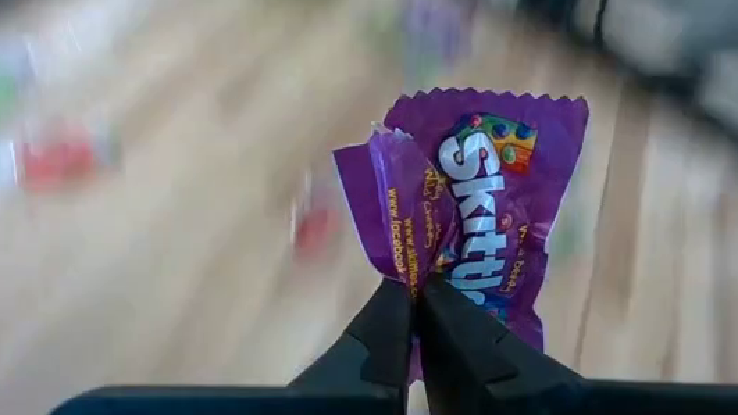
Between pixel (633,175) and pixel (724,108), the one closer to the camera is pixel (633,175).
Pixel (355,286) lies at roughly 30.6 centimetres from the camera.
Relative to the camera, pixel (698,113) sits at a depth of 53.4 centimetres.
